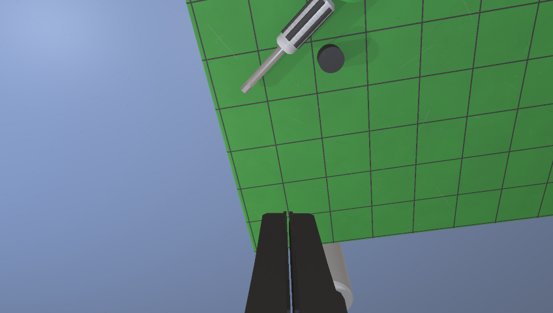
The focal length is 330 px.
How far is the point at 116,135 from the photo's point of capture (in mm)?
1290

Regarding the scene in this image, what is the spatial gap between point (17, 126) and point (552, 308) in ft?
8.916

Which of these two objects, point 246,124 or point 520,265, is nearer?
point 246,124

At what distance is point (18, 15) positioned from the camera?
1079 mm

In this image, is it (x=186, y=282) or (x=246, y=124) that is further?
(x=186, y=282)

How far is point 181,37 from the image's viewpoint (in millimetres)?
1112

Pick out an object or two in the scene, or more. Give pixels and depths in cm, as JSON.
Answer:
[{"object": "cap", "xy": [330, 58], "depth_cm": 32.4}, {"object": "screwdriver", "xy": [294, 35], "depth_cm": 30.7}]

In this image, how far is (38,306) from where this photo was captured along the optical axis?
5.859ft

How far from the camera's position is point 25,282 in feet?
5.557

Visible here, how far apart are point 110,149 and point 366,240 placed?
1195 mm

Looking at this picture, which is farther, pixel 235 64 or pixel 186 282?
pixel 186 282

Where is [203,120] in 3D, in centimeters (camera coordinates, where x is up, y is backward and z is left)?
(13.6, -125.9, 28.0)

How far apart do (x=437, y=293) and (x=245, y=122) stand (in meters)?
1.793

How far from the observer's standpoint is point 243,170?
405 mm

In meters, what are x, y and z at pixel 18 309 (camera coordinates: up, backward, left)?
(-0.833, -1.796, 1.405)

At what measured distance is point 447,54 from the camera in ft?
1.109

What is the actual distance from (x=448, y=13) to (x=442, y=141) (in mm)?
142

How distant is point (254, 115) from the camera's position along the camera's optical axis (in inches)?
14.58
